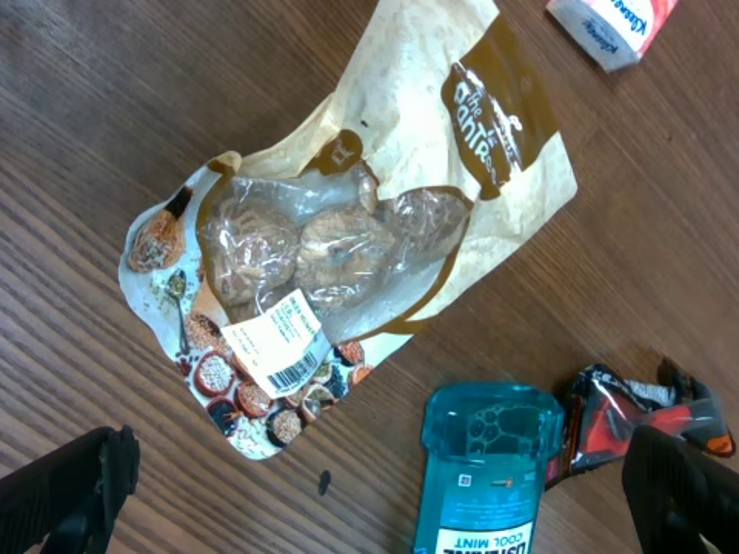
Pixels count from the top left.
Q: Which way does the snack bag seen at x=322, y=237 have to go in the picture to reach the white printed label seen at x=277, y=340? Up or down?
A: Down
Q: Does a forward translation of 10 inches carry the gripper's fingertips past the point level with the white printed label seen at x=277, y=340? Answer yes or no.
A: Yes
Q: How should the gripper move laterally to back off from the snack bag seen at x=322, y=237: to the right or to the left?
A: Right
Q: Would the gripper be described as being to the right of the white printed label seen at x=277, y=340? Answer yes or no.
A: Yes
Q: Does a forward move of 2 inches leave the gripper's fingertips short of the snack bag seen at x=322, y=237? Answer yes or no.
A: Yes
